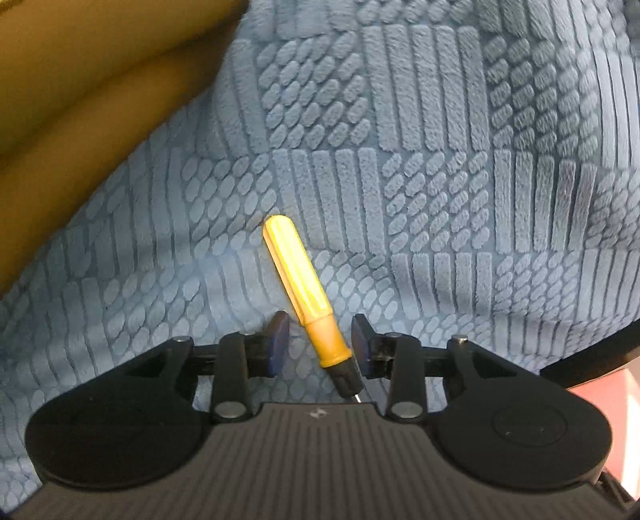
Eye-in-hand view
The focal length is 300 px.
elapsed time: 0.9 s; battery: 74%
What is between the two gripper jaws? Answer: A yellow-handled tool
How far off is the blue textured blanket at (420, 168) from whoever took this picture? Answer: ~154 mm
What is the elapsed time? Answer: 0.9 s
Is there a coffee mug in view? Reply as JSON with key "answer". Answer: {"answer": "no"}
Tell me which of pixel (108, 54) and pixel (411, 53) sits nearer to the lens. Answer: pixel (108, 54)
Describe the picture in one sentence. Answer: A yellow-handled tool with a black collar lies on textured blue-grey fabric between the black jaws of a gripper, with a smooth mustard-coloured surface at the upper left.
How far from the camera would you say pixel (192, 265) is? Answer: ~172 mm
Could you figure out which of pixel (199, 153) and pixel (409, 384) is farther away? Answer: pixel (199, 153)
